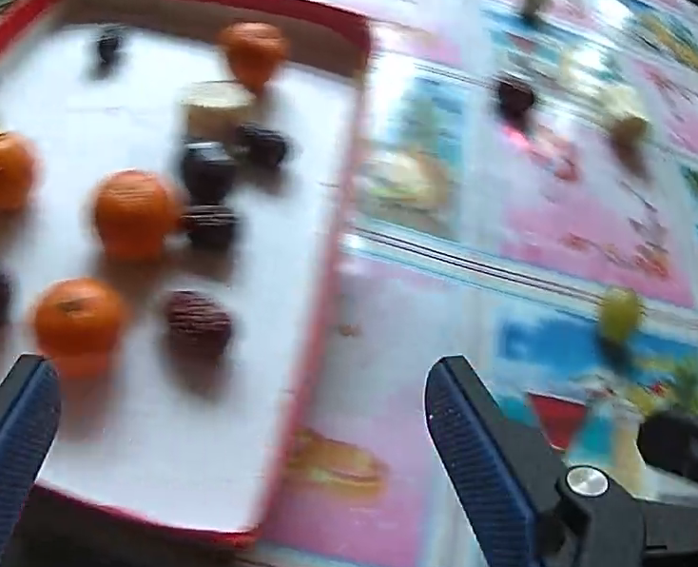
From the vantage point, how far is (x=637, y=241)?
300 millimetres

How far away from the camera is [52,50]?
0.942ft

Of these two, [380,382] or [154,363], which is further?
[380,382]

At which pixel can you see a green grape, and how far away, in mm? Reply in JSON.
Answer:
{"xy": [620, 309], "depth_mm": 244}

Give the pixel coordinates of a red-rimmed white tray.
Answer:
(324,249)

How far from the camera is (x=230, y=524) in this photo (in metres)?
0.175

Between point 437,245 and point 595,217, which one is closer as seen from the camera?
point 437,245

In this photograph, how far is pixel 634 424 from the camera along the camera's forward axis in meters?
0.232

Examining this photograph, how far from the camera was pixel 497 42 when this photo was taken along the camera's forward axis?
15.53 inches

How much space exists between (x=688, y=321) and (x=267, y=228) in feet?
0.731

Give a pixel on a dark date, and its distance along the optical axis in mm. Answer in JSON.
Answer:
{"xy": [514, 93], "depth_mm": 327}

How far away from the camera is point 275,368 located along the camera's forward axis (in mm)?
210

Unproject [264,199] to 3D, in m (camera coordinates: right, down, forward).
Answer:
(-0.037, -0.037, 0.256)

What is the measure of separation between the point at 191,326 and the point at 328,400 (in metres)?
0.056

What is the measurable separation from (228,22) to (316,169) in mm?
128

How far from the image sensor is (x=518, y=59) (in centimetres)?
38.6

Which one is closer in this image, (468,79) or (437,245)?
(437,245)

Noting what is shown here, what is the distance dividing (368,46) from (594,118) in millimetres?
167

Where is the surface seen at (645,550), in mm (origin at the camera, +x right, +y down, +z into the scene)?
(44, 39, 71)

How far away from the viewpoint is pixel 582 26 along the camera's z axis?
0.455 m
